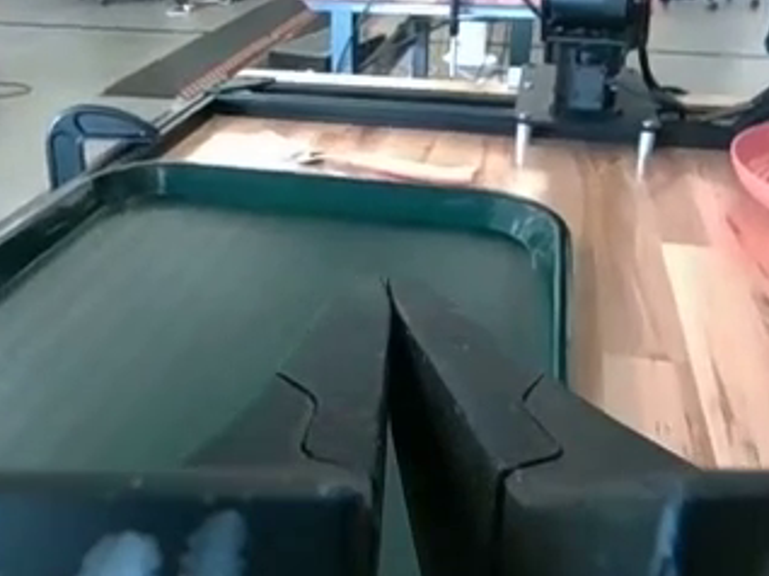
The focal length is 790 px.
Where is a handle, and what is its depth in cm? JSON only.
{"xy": [90, 122], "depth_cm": 68.0}
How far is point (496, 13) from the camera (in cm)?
162.3
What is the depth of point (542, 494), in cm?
5.4
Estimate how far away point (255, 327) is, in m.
0.440
